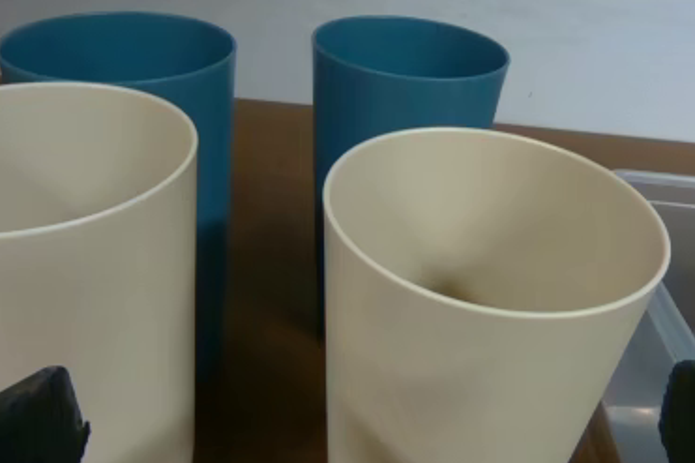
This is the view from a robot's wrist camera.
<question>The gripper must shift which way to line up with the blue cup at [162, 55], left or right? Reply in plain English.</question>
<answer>To line up with the blue cup at [162, 55], the gripper must shift left.</answer>
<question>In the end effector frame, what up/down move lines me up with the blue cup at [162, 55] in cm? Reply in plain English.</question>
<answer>The up/down offset of the blue cup at [162, 55] from the tool axis, in the gripper's frame, is 0.1 cm up.</answer>
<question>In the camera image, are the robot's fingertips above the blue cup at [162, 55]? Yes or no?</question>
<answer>No.</answer>
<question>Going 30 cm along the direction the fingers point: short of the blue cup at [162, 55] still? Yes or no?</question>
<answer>no</answer>
